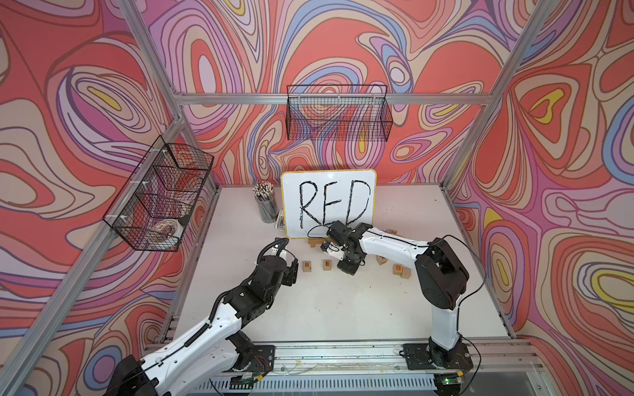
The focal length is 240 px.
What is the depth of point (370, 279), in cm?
91.6
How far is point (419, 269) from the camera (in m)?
0.503
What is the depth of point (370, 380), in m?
0.715
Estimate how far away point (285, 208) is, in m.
0.917
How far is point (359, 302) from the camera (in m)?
0.869
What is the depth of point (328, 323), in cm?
81.9
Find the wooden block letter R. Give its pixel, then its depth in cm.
(307, 266), 91.8 cm
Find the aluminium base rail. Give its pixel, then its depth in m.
(255, 367), 0.729 m
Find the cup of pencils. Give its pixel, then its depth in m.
(264, 192), 0.947 m
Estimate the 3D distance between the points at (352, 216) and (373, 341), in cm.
43.0
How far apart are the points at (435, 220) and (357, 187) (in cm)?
46.0
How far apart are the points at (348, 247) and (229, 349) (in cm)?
40.7
